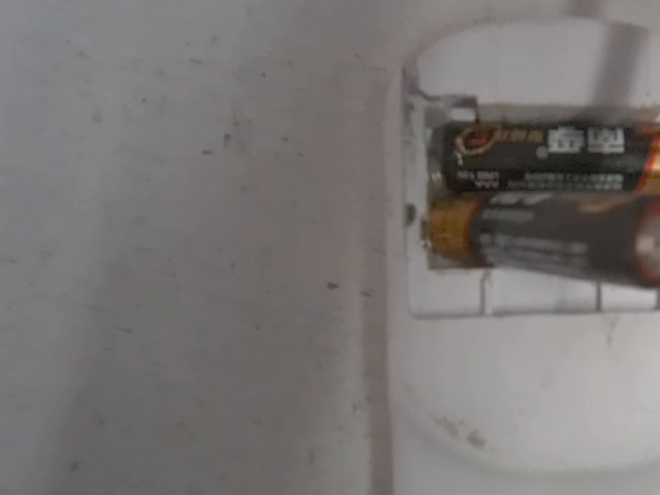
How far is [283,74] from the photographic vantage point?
113 mm

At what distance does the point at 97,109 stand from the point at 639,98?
3.61 inches

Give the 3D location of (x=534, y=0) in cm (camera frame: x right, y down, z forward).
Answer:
(3.5, -4.1, 9.9)

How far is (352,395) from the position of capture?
0.106 metres

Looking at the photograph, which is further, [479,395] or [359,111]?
[359,111]

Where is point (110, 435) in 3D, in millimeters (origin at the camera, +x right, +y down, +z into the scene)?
(-33, 29, 118)

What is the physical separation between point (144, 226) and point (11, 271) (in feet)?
0.074

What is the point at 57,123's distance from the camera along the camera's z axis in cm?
12.5

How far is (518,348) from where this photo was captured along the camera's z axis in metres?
0.078

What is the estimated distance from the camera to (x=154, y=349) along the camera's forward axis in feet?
0.384

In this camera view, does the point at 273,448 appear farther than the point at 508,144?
Yes

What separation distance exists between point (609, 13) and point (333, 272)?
0.211 ft

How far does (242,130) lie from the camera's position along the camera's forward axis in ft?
0.375

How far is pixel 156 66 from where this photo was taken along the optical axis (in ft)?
0.393

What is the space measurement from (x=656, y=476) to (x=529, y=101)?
2.10 inches

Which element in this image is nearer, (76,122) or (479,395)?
(479,395)

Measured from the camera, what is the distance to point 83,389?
0.395 feet

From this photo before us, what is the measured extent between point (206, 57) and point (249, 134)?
1.5 centimetres

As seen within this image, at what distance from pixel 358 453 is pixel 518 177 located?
0.052 m

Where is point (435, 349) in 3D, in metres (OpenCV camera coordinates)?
(0.015, 0.013, 0.082)

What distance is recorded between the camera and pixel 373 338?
0.105 m
